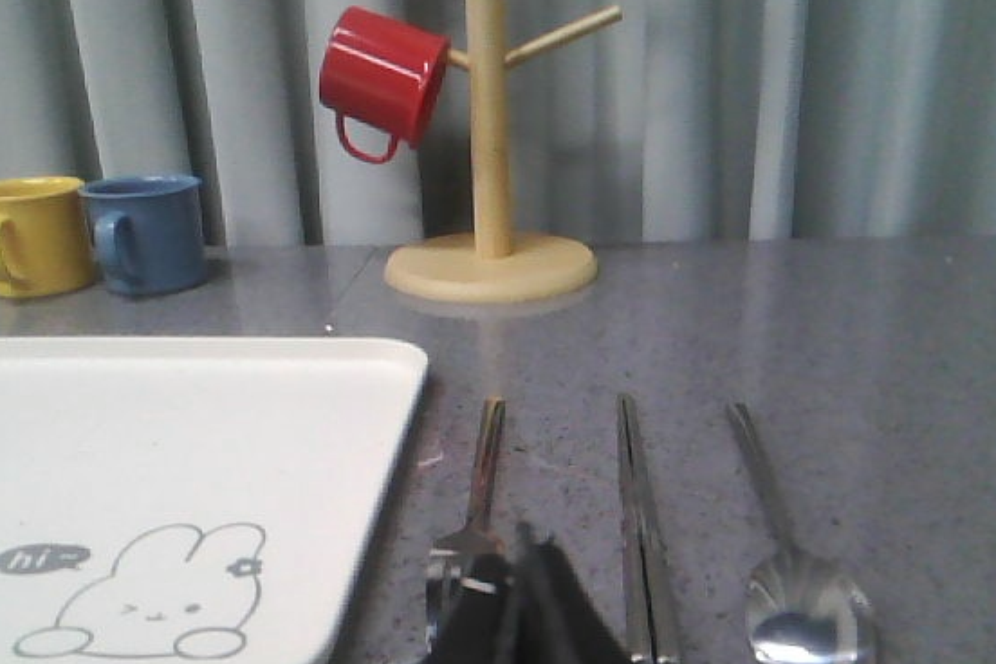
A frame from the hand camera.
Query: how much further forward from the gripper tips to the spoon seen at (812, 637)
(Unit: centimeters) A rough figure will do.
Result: It's 12 cm.
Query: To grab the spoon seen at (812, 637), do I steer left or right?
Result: For the spoon seen at (812, 637), it's right.
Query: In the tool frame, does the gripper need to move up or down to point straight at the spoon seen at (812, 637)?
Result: The gripper should go down.
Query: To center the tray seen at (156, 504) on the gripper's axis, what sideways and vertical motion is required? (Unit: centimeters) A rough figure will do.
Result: Move the gripper 14 cm to the left and 9 cm down.
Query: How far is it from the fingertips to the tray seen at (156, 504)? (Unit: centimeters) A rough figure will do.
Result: Close to 26 cm.
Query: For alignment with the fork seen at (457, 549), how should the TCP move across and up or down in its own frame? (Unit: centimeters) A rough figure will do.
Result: To line the gripper up with the fork seen at (457, 549) in its own frame, it should move 2 cm to the left and 8 cm down.
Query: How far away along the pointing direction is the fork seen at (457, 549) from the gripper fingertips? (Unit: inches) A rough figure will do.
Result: 6 in in the pointing direction.
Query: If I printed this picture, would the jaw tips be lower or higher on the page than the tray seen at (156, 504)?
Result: The jaw tips are lower in the picture.
